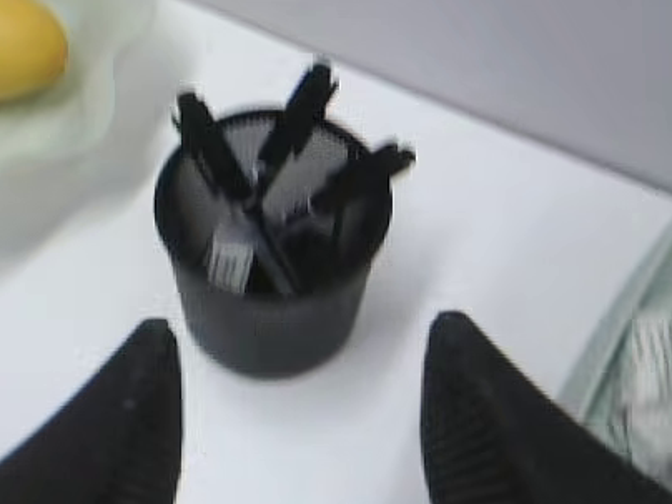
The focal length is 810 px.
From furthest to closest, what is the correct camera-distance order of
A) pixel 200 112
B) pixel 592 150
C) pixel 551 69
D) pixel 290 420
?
pixel 592 150 > pixel 551 69 > pixel 290 420 > pixel 200 112

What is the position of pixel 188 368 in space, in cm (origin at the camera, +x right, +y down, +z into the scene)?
(-6.4, 5.0, 35.4)

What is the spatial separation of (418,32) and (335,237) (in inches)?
5.29

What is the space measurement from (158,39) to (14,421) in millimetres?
211

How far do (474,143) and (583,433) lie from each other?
1.118ft

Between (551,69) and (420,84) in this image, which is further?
(420,84)

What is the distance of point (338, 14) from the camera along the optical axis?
0.41 meters

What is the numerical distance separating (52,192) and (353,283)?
6.91 inches

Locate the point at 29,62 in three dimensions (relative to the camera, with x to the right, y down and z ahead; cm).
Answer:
(-14.3, -8.9, 37.6)

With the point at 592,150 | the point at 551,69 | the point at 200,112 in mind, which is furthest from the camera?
the point at 592,150

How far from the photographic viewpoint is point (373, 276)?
0.38m

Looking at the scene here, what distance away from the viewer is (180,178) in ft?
0.97

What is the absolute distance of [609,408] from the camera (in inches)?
13.20

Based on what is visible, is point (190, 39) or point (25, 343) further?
point (190, 39)

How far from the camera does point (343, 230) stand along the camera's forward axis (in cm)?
30.7

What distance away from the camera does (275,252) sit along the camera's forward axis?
29.8 centimetres

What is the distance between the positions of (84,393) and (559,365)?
0.30 m

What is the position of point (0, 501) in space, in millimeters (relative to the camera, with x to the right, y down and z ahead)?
(-30, 22, 75)

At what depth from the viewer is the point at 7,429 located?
335 millimetres

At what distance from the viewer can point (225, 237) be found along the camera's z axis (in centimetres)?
30.1

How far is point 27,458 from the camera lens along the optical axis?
82 mm

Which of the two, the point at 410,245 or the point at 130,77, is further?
the point at 130,77

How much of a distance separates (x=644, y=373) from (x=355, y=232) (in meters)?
0.14
